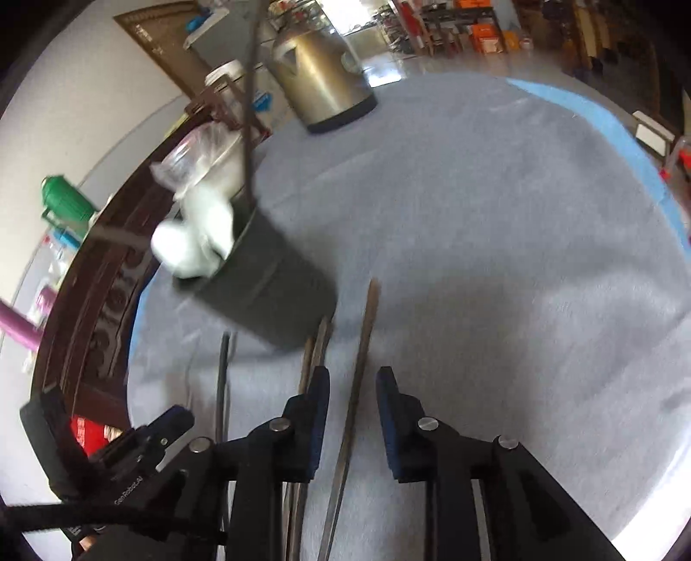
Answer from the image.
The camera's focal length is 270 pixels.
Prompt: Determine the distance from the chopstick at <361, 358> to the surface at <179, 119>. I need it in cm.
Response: 188.3

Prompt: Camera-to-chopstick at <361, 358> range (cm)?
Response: 16.3

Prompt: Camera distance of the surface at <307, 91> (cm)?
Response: 32.5

